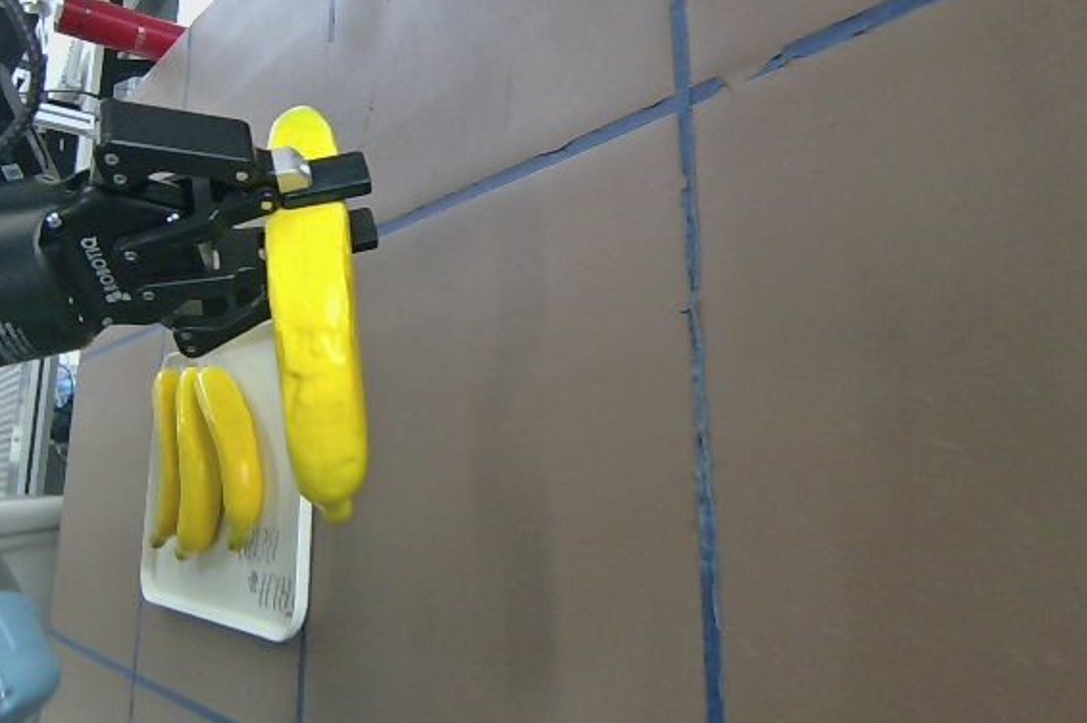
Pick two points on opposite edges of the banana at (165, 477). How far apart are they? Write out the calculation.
Actual span ≈ 18.3 cm
Endpoints: (165, 543), (167, 368)
Apparent span = √((167 - 165)² + (543 - 368)²) = 175 px
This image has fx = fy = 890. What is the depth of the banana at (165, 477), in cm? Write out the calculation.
Distance from the camera = focal length × actual span / apparent span = 890 × 18.3 / 175 = 93.1 cm
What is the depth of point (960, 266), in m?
0.341
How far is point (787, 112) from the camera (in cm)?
41.5
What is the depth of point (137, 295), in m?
0.381
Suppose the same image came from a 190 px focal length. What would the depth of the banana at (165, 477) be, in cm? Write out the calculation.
Distance from the camera = focal length × actual span / apparent span = 190 × 18.3 / 175 = 19.9 cm
